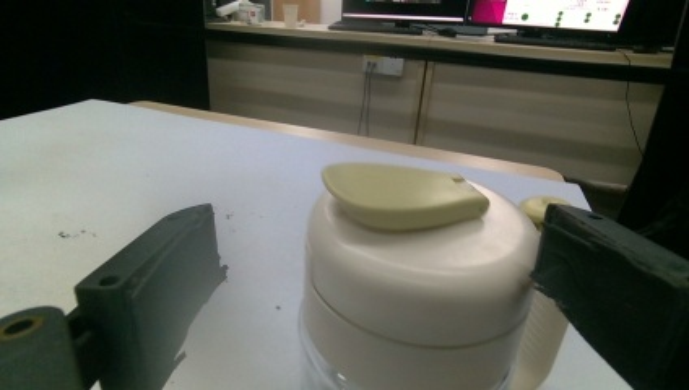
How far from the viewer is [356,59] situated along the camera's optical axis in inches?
59.64

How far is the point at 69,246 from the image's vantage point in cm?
27.6

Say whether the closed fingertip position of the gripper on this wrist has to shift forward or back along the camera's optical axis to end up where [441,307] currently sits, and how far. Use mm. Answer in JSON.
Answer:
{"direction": "back", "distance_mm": 19}

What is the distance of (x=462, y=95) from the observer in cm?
147.3

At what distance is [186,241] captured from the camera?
0.232 feet

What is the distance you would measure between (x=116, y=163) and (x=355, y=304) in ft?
1.380

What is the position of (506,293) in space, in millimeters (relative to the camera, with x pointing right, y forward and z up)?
(44, 96, -27)

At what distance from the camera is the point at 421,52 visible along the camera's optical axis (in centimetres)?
141.2

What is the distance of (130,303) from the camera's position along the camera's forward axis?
5.4 centimetres

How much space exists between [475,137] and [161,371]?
1.618 metres

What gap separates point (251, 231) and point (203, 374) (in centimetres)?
13.3

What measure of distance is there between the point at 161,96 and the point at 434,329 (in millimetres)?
1522

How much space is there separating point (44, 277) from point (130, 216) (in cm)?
8.2

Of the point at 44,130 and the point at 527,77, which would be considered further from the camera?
the point at 527,77

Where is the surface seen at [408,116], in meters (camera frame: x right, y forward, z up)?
(0.289, 1.578, 0.349)

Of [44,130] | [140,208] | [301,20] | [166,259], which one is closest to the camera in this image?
[166,259]

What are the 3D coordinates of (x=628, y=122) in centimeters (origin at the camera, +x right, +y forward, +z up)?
(105.9, 130.7, 26.8)

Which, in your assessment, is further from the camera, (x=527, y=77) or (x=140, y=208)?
(x=527, y=77)

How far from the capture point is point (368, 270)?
0.318ft

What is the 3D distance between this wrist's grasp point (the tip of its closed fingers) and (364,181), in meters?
0.011

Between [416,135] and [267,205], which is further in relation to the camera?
[416,135]

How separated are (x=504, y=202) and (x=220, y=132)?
1.547ft

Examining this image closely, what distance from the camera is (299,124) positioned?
1.722 meters

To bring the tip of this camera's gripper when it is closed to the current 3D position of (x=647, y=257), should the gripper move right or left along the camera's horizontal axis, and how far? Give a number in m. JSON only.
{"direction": "right", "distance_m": 0.044}

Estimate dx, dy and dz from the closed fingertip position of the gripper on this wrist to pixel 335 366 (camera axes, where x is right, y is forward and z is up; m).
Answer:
(-0.012, 0.002, -0.049)

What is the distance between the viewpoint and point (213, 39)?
1606 millimetres

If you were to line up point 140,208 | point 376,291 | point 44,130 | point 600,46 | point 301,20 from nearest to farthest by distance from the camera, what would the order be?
point 376,291, point 140,208, point 44,130, point 600,46, point 301,20
